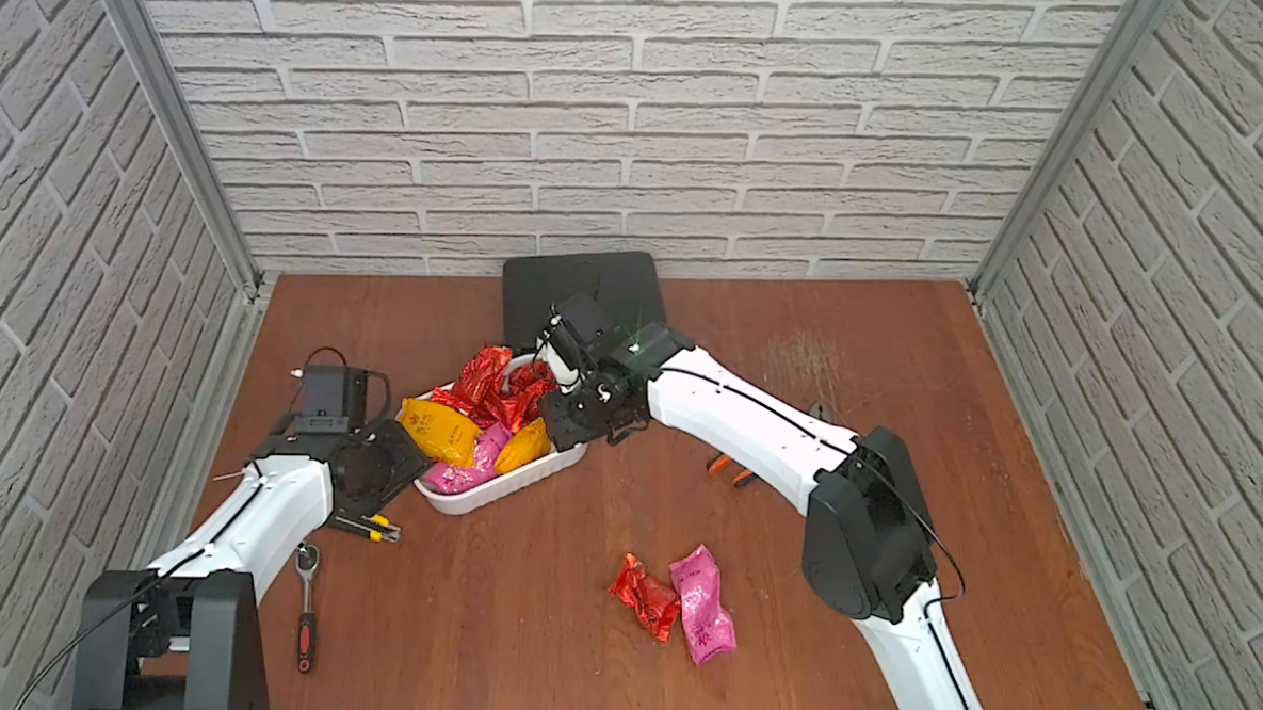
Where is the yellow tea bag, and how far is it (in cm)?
(530, 444), 97.2 cm
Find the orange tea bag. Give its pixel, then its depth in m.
(451, 439), 0.953 m
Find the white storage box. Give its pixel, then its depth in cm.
(451, 501), 94.1 cm
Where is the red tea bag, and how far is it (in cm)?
(650, 598), 87.1 cm
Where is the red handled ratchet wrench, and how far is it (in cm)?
(307, 558), 91.9 cm
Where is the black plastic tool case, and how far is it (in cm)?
(627, 286), 120.6 cm
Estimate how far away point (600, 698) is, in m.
0.837
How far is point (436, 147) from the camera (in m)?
1.085
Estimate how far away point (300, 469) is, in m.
0.620
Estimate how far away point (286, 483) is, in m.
0.599
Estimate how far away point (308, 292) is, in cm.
122.0
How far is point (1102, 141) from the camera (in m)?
1.008
